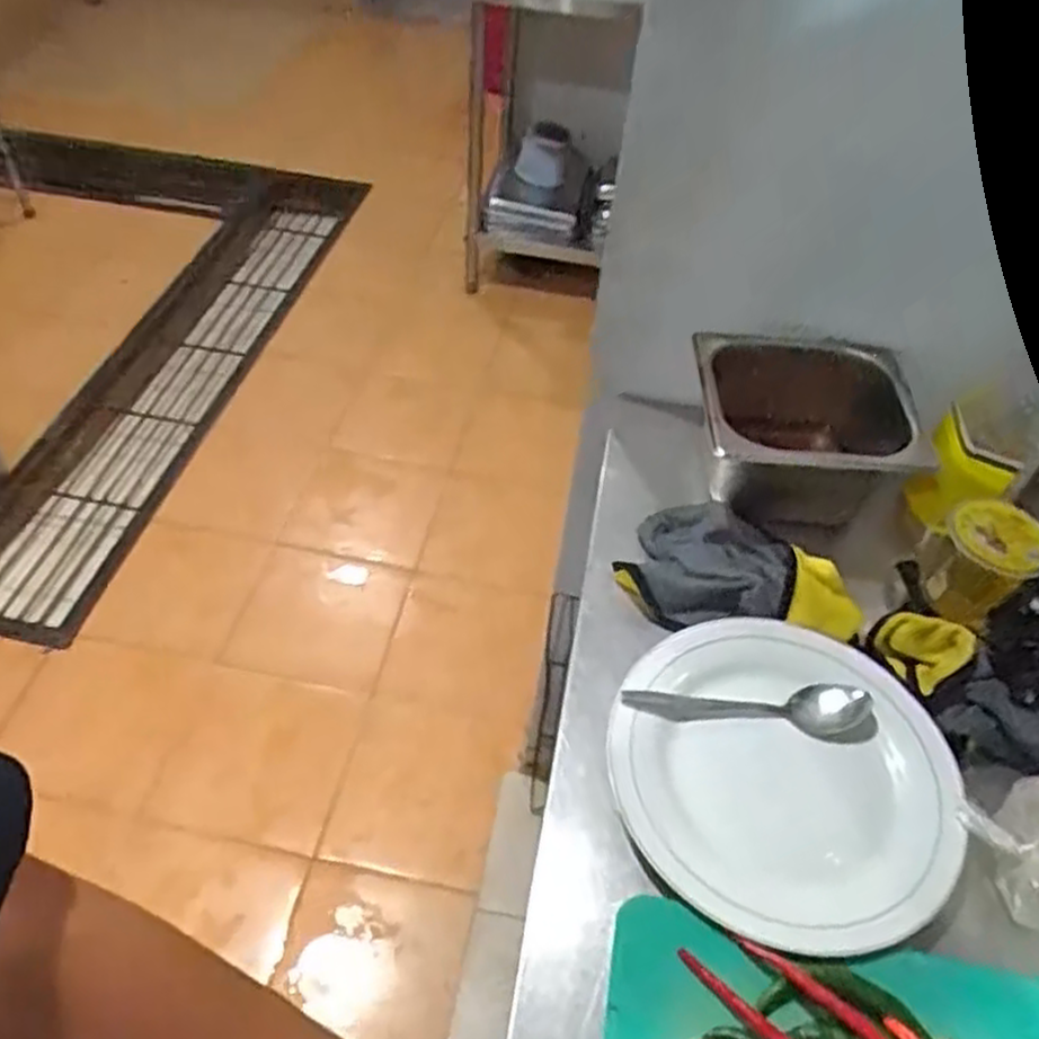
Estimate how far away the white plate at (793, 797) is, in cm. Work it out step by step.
Edge pixels: (608, 781), (962, 781)
True span ≈ 23.3 cm
Span in pixels = 962 − 608 = 354 px
Focal length ≈ 860 px
Distance from the camera = focal length × true span / span in pixels = 860 × 23.3 / 354 = 56.6 cm
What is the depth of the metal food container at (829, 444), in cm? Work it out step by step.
Edge pixels: (706, 436), (927, 436)
True span ≈ 18.5 cm
Span in pixels = 927 − 706 = 221 px
Distance from the camera = focal length × true span / span in pixels = 860 × 18.5 / 221 = 72.0 cm
